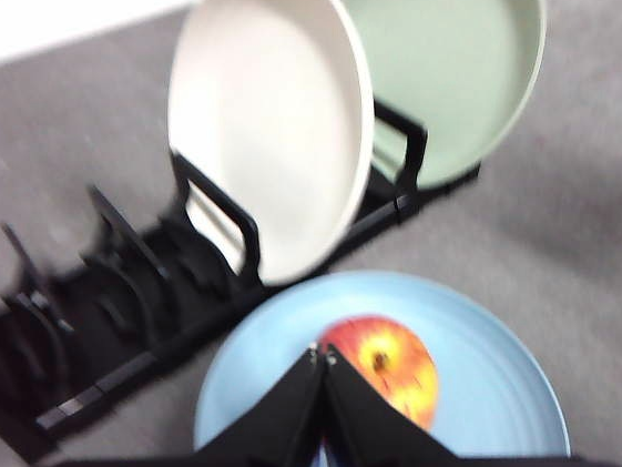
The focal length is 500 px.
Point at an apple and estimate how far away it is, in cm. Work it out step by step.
Location: (391, 371)
Opposite edges: (342, 320), (437, 396)
Apparent size = √((437 - 342)² + (396 - 320)²) = 122 px
Physical size ≈ 6.3 cm
Depth = focal length · physical size / apparent size = 500 · 6.3 / 122 = 25.8 cm
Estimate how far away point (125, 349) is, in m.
0.327
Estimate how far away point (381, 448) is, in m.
0.081
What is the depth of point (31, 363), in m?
0.316
